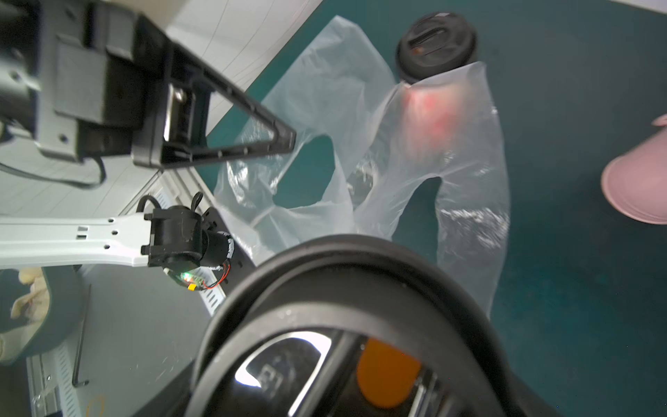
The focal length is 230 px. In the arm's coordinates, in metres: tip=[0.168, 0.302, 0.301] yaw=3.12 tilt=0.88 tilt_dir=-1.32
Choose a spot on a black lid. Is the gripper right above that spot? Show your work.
Black lid: pixel (436, 48)
Spot straight below the gripper: (398, 313)
Error right in the picture ≈ 0.076 m
Error up in the picture ≈ 0.251 m
Picture right, in the arm's axes = (cos(yaw), sin(yaw)) = (cos(3.12), sin(3.12)) = (-1.000, 0.022)
Picture up, in the arm's axes = (-sin(yaw), cos(yaw)) = (-0.022, -1.000)
Move = error right × picture right + error up × picture up = 0.076 × (-1.000, 0.022) + 0.251 × (-0.022, -1.000) = (-0.082, -0.249) m
Target = tip + move = (0.168, 0.302) + (-0.082, -0.249) = (0.086, 0.053) m
Length of the move = √((-0.082)² + (-0.249)²) = 0.262 m
Lined up (within 0.02 m)? 0.262 ≥ 0.02, so no
